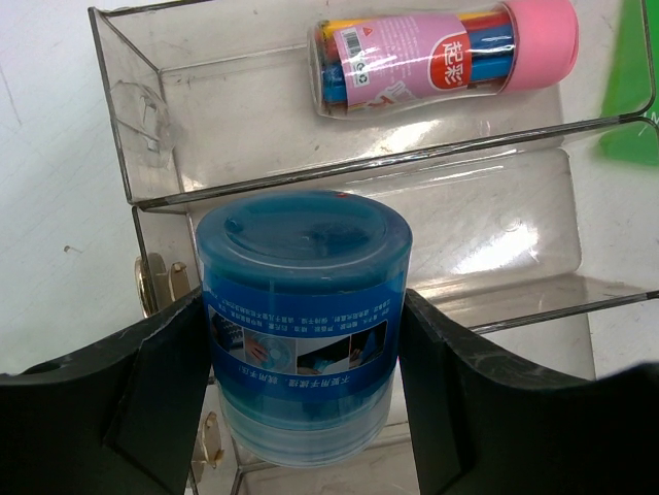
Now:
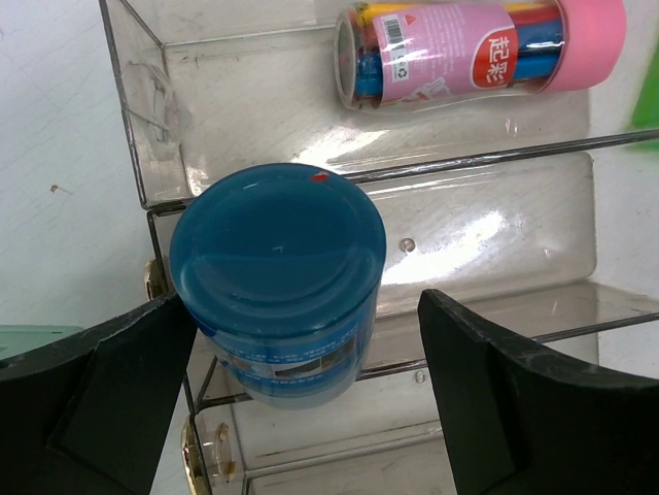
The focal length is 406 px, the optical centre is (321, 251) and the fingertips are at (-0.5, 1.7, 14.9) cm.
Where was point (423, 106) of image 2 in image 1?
[390, 110]
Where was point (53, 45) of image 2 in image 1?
[61, 127]
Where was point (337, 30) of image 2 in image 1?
[308, 48]
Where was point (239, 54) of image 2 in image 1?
[226, 74]
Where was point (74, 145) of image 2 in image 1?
[82, 209]
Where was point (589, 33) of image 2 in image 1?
[538, 33]
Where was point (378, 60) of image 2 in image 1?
[340, 69]
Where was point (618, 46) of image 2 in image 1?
[571, 45]
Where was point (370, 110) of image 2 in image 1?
[342, 116]
